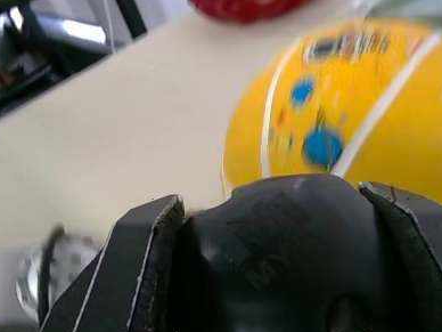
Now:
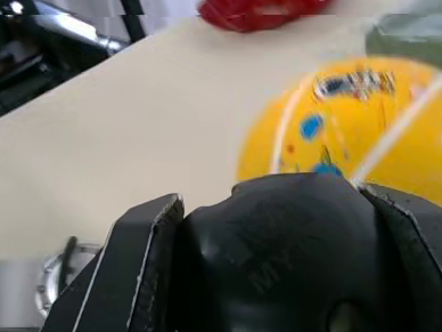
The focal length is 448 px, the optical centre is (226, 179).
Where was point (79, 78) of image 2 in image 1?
[77, 78]
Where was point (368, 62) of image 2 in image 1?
[359, 22]
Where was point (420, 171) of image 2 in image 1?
[422, 129]
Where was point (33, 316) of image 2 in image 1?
[15, 310]
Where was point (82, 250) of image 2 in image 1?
[68, 240]
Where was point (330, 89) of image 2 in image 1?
[320, 51]
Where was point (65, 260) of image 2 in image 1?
[48, 250]
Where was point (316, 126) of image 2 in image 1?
[306, 91]
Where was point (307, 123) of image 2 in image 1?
[296, 89]
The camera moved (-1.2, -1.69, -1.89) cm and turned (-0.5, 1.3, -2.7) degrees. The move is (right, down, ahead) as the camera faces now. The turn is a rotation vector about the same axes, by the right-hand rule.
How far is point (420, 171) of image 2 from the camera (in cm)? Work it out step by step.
In image 1: (422, 129)
Lens distortion: small
Without the rotation = (422, 129) rotated by (0.5, -1.3, 2.7) degrees = (412, 135)
Disparity in y = 135 - 171 = -36 px
Pixels from centre = 135 - 179 = -44 px
Depth = (focal length × move down - pixels from centre × move ahead) / disparity = (448 × (-1.69) - (-44) × (-1.89)) / (-36) = (-757.12 - 83.16) / (-36) = -840.28 / (-36) = 23.3 cm
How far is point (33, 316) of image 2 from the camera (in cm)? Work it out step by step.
In image 1: (15, 310)
Lens distortion: small
Without the rotation = (15, 310) rotated by (0.5, -1.3, 2.7) degrees = (-3, 297)
Disparity in x = -3 - 33 = -36 px
Pixels from centre = -3 - 226 = -229 px
Depth = (focal length × move right - pixels from centre × move ahead) / disparity = (448 × (-1.2) - (-229) × (-1.89)) / (-36) = (-537.6 - 432.81) / (-36) = -970.41 / (-36) = 27.0 cm
